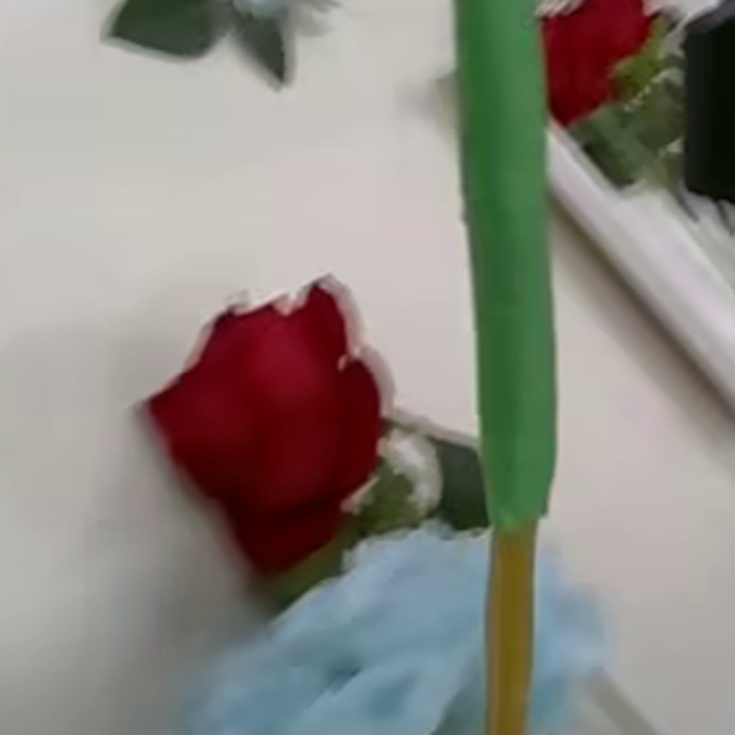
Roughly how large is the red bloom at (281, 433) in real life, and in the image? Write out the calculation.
Physical size ≈ 8.0 cm
Opposite edges: (223, 317), (332, 535)
Size in pixels = √((332 − 223)² + (535 − 317)²) = 244 px
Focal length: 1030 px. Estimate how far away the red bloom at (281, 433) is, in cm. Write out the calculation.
Distance from the camera = focal length × physical size / size in pixels = 1030 × 8.0 / 244 = 33.8 cm
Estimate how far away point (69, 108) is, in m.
0.417
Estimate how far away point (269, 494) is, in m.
0.326
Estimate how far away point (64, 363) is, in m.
0.347
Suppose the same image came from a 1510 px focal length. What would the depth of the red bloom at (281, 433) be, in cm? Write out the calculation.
Distance from the camera = focal length × physical size / size in pixels = 1510 × 8.0 / 244 = 49.5 cm
